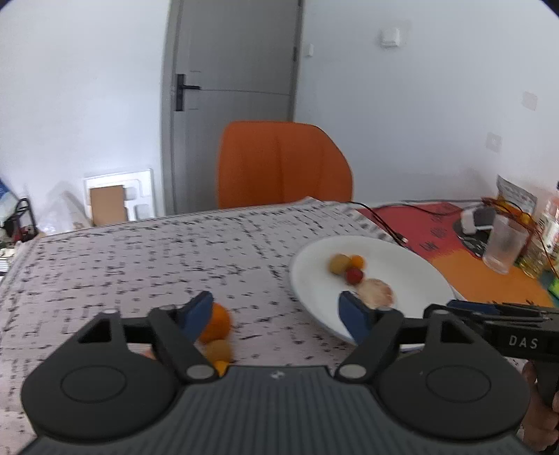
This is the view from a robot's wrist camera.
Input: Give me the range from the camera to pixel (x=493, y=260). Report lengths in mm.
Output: 400
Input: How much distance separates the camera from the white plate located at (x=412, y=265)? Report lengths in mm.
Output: 332
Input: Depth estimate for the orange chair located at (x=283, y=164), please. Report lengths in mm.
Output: 821
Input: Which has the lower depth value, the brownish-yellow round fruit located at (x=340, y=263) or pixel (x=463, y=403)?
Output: pixel (x=463, y=403)
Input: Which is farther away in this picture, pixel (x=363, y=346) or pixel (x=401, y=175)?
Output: pixel (x=401, y=175)
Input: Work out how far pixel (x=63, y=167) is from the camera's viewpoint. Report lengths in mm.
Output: 1196
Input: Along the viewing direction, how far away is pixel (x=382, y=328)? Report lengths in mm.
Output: 81
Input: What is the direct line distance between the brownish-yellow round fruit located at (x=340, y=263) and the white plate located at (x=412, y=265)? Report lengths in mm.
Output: 110
